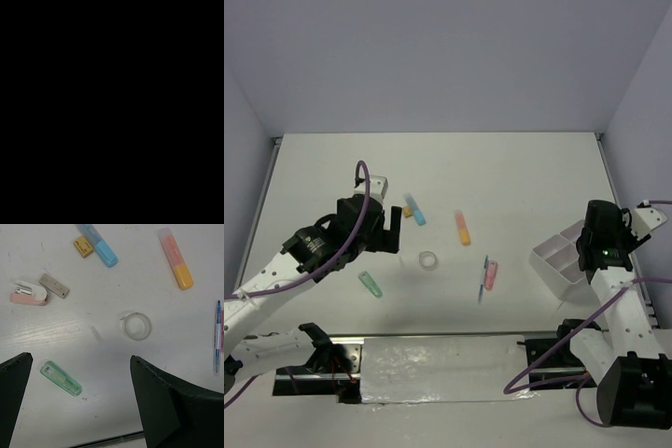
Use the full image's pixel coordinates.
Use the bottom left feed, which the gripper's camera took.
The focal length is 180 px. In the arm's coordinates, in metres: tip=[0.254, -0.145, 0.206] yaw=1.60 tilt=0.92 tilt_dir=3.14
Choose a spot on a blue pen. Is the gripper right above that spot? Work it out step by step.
Blue pen: at (218, 336)
Going straight down, the gripper lands at: (79, 349)
Error right in the picture: about 0.264 m
Error up in the picture: about 0.027 m
Picture right, in the arm's axes = (cos(yaw), sin(yaw)) = (cos(1.60), sin(1.60)) = (-0.029, 1.000)
Picture up, in the arm's axes = (-sin(yaw), cos(yaw)) = (-1.000, -0.029)
Move = error right * picture right + error up * picture up = 0.264 * (-0.029, 1.000) + 0.027 * (-1.000, -0.029) = (-0.035, 0.263) m
Target = tip + move = (0.254, -0.145) + (-0.035, 0.263) = (0.219, 0.118) m
Length of the move = sqrt((-0.035)^2 + 0.263^2) = 0.265 m
Lined up (within 0.02 m)? 0.265 >= 0.02, so no
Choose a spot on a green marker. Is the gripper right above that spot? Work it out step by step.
Green marker: at (61, 379)
Going straight down, the gripper lands at: (79, 349)
Error right in the picture: about -0.031 m
Error up in the picture: about -0.054 m
Picture right, in the arm's axes = (cos(yaw), sin(yaw)) = (cos(1.60), sin(1.60)) = (-0.029, 1.000)
Picture up, in the arm's axes = (-sin(yaw), cos(yaw)) = (-1.000, -0.029)
Move = error right * picture right + error up * picture up = -0.031 * (-0.029, 1.000) + (-0.054) * (-1.000, -0.029) = (0.055, -0.029) m
Target = tip + move = (0.254, -0.145) + (0.055, -0.029) = (0.309, -0.174) m
Length of the move = sqrt(0.055^2 + (-0.029)^2) = 0.062 m
Lined up (within 0.02 m)? 0.062 >= 0.02, so no
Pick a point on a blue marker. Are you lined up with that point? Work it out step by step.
Blue marker: at (99, 245)
Going straight down, the gripper lands at: (79, 349)
Error right in the picture: about 0.033 m
Error up in the picture: about 0.188 m
Picture right, in the arm's axes = (cos(yaw), sin(yaw)) = (cos(1.60), sin(1.60)) = (-0.029, 1.000)
Picture up, in the arm's axes = (-sin(yaw), cos(yaw)) = (-1.000, -0.029)
Move = error right * picture right + error up * picture up = 0.033 * (-0.029, 1.000) + 0.188 * (-1.000, -0.029) = (-0.189, 0.028) m
Target = tip + move = (0.254, -0.145) + (-0.189, 0.028) = (0.065, -0.117) m
Length of the move = sqrt((-0.189)^2 + 0.028^2) = 0.191 m
Lined up (within 0.02 m)? 0.191 >= 0.02, so no
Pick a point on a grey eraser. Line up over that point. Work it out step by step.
Grey eraser: at (53, 286)
Going straight down, the gripper lands at: (79, 349)
Error right in the picture: about -0.048 m
Error up in the picture: about 0.114 m
Picture right, in the arm's axes = (cos(yaw), sin(yaw)) = (cos(1.60), sin(1.60)) = (-0.029, 1.000)
Picture up, in the arm's axes = (-sin(yaw), cos(yaw)) = (-1.000, -0.029)
Move = error right * picture right + error up * picture up = -0.048 * (-0.029, 1.000) + 0.114 * (-1.000, -0.029) = (-0.113, -0.051) m
Target = tip + move = (0.254, -0.145) + (-0.113, -0.051) = (0.141, -0.196) m
Length of the move = sqrt((-0.113)^2 + (-0.051)^2) = 0.124 m
Lined up before the move (within 0.02 m)? 0.124 >= 0.02, so no
